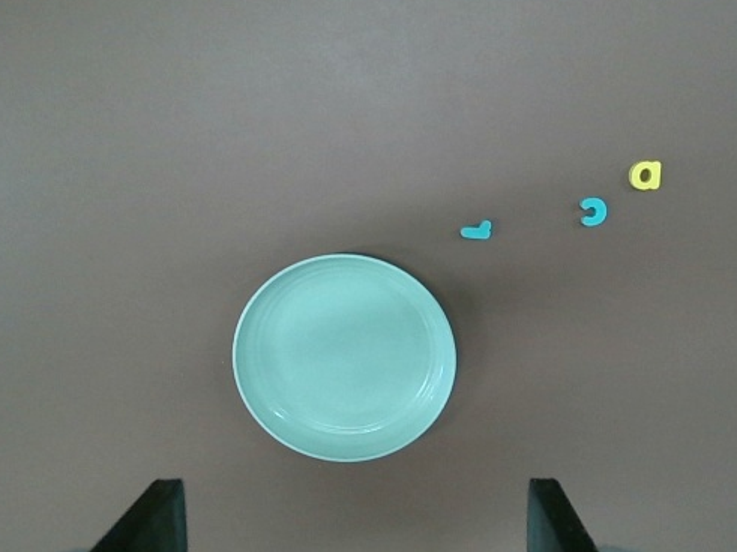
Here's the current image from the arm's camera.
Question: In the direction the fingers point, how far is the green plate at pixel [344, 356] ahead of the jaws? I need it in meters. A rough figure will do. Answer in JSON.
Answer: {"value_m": 0.37}

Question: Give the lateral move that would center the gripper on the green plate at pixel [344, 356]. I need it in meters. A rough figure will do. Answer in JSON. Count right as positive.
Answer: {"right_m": -0.04}

